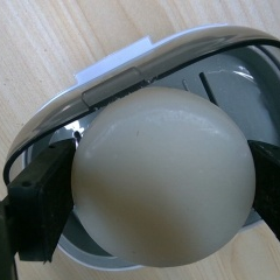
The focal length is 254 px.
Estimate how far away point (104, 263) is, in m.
0.132
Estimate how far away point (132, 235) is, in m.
0.081
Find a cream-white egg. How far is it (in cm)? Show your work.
Position in the image: (162, 175)
Opposite edges: (73, 177), (254, 177)
Span in pixels = 254 − 73 = 181 px
Real span ≈ 5.8 cm
Distance from the camera = focal length × real span ÷ span in pixels = 254 × 5.8 ÷ 181 = 8.1 cm
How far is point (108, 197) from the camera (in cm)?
7.8
